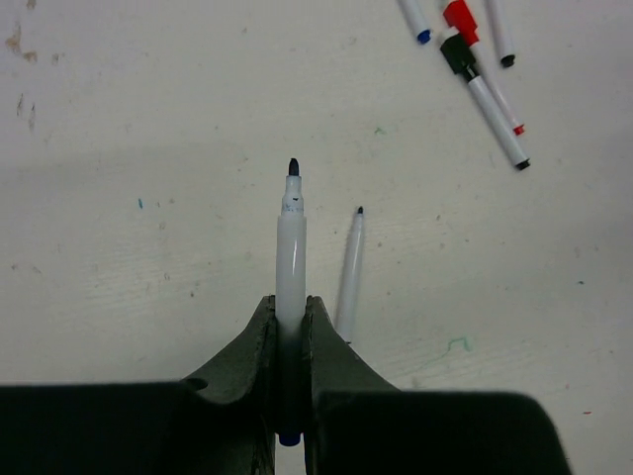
Euclidean distance the surface at [126, 237] to the surface at [587, 338] (cm)	30.0
the surface at [126, 237] range from camera (cm)	22.8
foreground pick, the surface at [89, 277] vs the surface at [194, 396]	surface at [194, 396]
the surface at [230, 277] depth (from camera) (cm)	23.2
camera depth of the surface at [587, 338] (cm)	25.2
line length the surface at [452, 285] to the surface at [230, 277] (cm)	13.9
depth reading for the surface at [452, 285] (cm)	24.7
